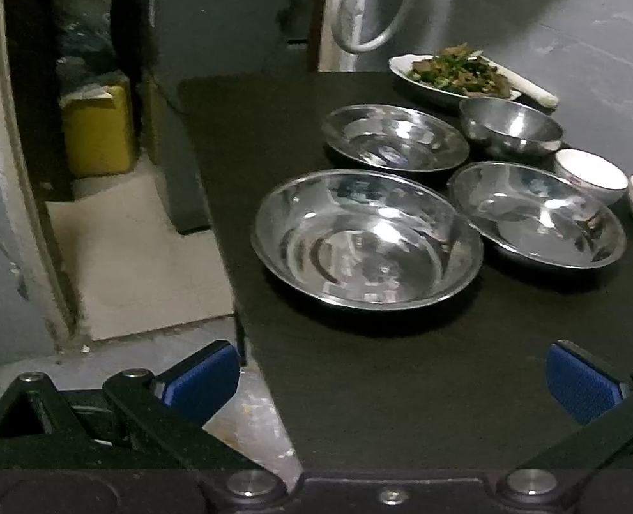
the surface at (133, 424) depth value: 8 cm
the surface at (384, 27) distance from the surface at (490, 274): 71 cm
lens-to-surface at (468, 434) distance: 24 cm
more distant of the surface at (217, 131) / the surface at (73, 117): the surface at (73, 117)
the surface at (490, 274)/the surface at (384, 27) closer to camera: the surface at (490, 274)
straight-line distance the surface at (133, 424) to the surface at (73, 117): 177 cm
depth of the surface at (539, 407): 25 cm
est. distance the surface at (539, 407) to the surface at (217, 131): 41 cm
